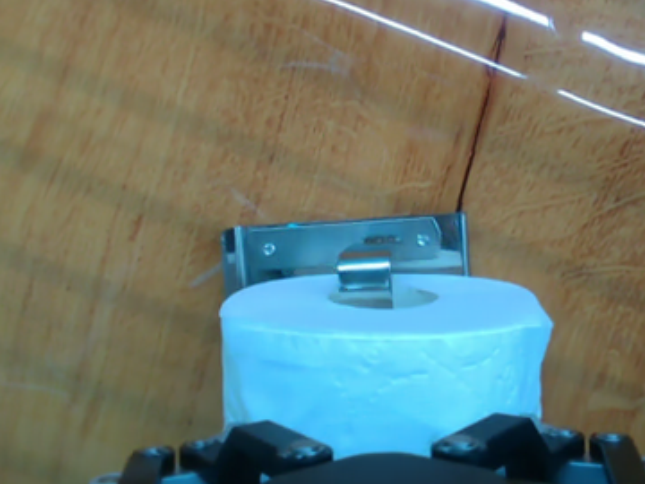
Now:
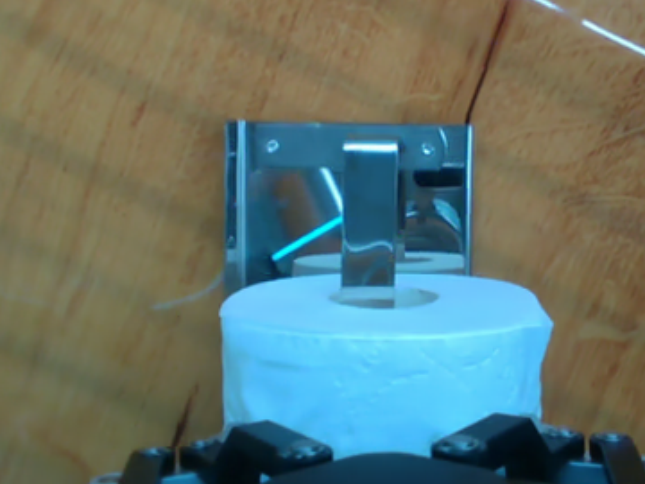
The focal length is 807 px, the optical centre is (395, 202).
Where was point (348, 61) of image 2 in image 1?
[337, 157]
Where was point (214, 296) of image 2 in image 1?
hidden
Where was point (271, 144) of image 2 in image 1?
[267, 247]
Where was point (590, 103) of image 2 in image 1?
[579, 177]
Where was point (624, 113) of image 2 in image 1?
[614, 185]
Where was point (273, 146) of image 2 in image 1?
[269, 249]
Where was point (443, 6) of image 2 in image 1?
[426, 95]
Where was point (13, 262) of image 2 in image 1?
[25, 383]
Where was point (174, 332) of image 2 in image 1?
[188, 438]
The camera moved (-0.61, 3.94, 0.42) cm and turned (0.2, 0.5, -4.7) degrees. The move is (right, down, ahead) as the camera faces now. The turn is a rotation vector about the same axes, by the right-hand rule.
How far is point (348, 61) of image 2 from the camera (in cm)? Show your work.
Same point in image 1: (337, 157)
Lens distortion: small
Corrected for the turn = (337, 157) rotated by (-0.2, -0.5, 4.7) degrees = (334, 155)
Parallax in y = 155 - 61 = 94 px
Pixels from centre = 155 - 202 = -47 px
Depth = (focal length * move down - pixels from centre * move ahead) / parallax = (807 * 3.94 - (-47) * 0.42) / 94 = (3179.58 - (-19.74)) / 94 = 3199.32 / 94 = 34.0 cm
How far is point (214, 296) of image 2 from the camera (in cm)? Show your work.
Same point in image 1: hidden, so can't triangulate
Depth by eye: about 33.9 cm
